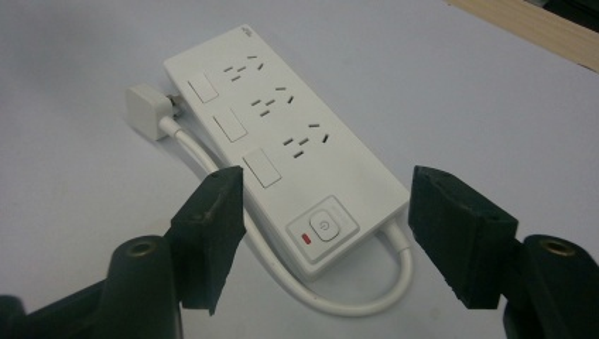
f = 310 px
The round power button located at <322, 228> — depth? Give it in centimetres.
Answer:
18.6 centimetres.
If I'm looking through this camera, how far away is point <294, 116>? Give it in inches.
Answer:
9.0 inches.
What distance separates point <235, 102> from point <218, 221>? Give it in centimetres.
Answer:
17.4 centimetres.
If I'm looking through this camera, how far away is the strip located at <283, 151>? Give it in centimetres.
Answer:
21.4 centimetres.
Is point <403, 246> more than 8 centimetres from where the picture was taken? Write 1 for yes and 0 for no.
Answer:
1
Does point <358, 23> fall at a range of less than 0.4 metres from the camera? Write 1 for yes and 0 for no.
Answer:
1
